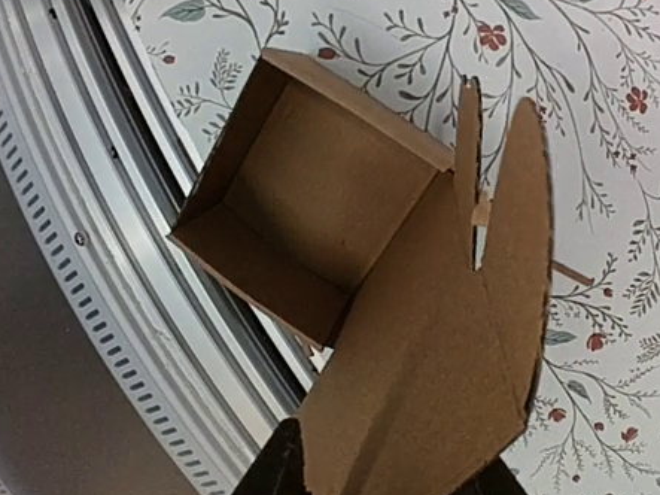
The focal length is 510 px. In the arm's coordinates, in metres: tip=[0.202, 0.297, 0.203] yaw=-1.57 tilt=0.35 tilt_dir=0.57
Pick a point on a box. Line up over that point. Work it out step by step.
Box: at (330, 210)
Where the gripper would land: (440, 223)
Offset right in the image ≈ -0.062 m
Offset up in the image ≈ 0.007 m
Image right, in the arm's axes = (cos(yaw), sin(yaw)) = (cos(-1.57), sin(-1.57)) = (0.001, -1.000)
Image up, in the arm's axes = (-sin(yaw), cos(yaw)) = (1.000, 0.001)
Move = offset right × image right + offset up × image up = -0.062 × (0.001, -1.000) + 0.007 × (1.000, 0.001) = (0.007, 0.062) m
New position = tip + move = (0.202, 0.297) + (0.007, 0.062) = (0.209, 0.359) m
Length of the move = √(0.007² + 0.062²) = 0.062 m
Lined up already (within 0.02 m)? 0.062 ≥ 0.02, so no
